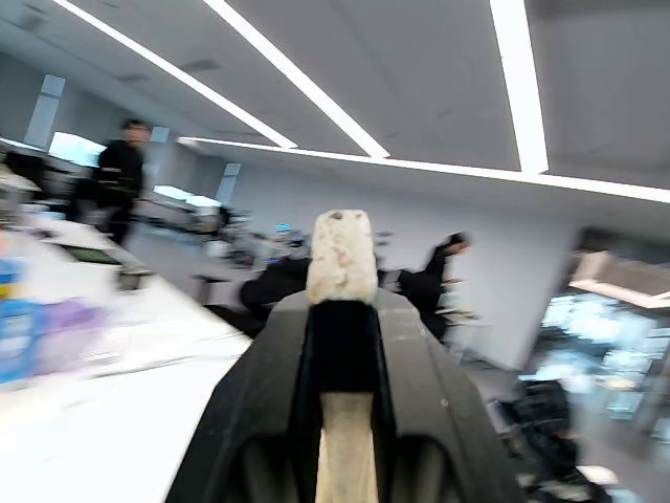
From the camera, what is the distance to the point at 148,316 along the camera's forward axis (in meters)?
0.89

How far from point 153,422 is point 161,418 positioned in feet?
0.05

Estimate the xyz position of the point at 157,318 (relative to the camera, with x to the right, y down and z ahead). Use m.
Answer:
(-0.525, 0.126, 0.904)

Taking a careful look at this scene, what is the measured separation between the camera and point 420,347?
64 mm

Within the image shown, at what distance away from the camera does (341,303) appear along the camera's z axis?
0.07 metres

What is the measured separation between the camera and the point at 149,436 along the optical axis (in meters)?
0.47

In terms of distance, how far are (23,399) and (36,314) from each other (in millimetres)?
196

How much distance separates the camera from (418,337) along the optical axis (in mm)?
67

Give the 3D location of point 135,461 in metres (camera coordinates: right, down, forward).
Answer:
(-0.276, 0.251, 0.422)

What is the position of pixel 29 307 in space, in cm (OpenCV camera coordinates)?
(-36.0, 3.9, 36.2)

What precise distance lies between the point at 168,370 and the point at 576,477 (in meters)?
0.69

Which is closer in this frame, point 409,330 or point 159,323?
point 409,330

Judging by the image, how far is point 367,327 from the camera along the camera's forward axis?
0.07 metres

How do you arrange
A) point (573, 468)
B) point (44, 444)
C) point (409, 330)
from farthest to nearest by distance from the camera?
1. point (44, 444)
2. point (573, 468)
3. point (409, 330)

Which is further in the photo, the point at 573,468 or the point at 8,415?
the point at 8,415

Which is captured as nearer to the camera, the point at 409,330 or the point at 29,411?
the point at 409,330

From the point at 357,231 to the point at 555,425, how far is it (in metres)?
0.28

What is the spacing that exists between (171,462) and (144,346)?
0.37 meters

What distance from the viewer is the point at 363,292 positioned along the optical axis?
0.07 meters

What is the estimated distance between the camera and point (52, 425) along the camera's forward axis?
42.9 cm

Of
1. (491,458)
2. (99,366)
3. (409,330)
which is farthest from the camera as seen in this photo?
(99,366)

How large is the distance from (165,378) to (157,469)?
239 millimetres

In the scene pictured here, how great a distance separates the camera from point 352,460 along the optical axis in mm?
83
